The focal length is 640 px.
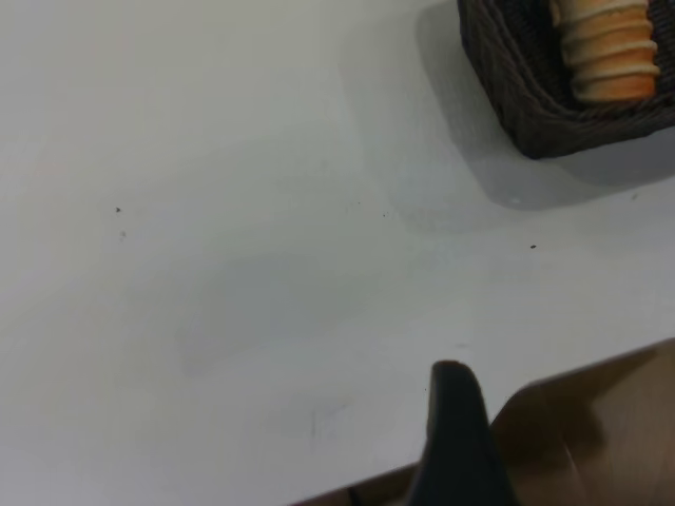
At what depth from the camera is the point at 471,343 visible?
433mm

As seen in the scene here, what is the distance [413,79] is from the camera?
51.3 centimetres

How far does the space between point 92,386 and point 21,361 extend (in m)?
0.05

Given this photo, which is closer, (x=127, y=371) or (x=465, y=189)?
(x=127, y=371)

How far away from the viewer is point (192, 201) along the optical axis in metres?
0.48

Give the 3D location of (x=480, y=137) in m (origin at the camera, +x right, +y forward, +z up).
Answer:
(0.103, 0.492, 0.094)

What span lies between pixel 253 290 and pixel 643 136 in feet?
1.01

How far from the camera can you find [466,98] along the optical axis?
19.91 inches

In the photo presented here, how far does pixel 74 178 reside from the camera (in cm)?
48.5

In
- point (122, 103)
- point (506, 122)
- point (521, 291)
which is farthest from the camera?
point (122, 103)

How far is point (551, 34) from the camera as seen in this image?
510mm

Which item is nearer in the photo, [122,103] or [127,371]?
[127,371]

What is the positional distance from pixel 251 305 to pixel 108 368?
0.334 feet

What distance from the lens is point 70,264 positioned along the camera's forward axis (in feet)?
1.51

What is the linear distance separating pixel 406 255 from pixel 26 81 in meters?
0.33

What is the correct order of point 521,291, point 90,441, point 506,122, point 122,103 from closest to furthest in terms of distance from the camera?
point 90,441 < point 521,291 < point 506,122 < point 122,103

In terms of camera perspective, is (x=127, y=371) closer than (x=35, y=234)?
Yes

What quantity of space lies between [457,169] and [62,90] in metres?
0.32

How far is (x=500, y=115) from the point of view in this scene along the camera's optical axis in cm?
48.4

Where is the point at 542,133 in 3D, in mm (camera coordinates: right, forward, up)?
(130, 426, 84)

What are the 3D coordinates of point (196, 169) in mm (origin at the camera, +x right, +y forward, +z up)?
(-111, 486, 69)

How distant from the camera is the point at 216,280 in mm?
452

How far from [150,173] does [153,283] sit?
3.47 inches
